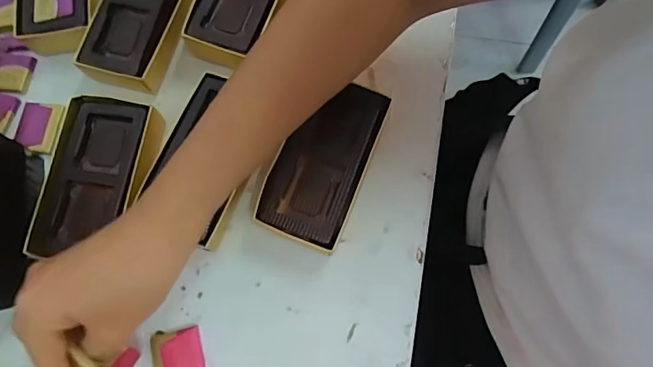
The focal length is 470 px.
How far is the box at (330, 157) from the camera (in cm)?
32.5
